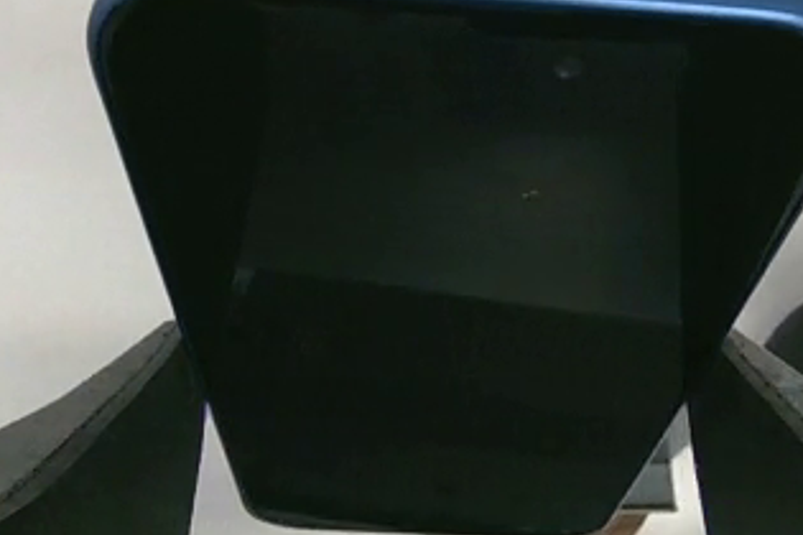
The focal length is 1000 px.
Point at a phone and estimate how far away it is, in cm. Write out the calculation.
Location: (472, 240)
Endpoints: (144, 214), (769, 262)
Size in pixels = sqrt((769 - 144)^2 + (262 - 214)^2) = 627 px
Real size: about 7.1 cm
Distance from the camera = focal length * real size / size in pixels = 1000 * 7.1 / 627 = 11.3 cm
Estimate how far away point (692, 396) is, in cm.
14.8
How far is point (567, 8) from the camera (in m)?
0.08
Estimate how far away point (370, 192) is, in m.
0.11
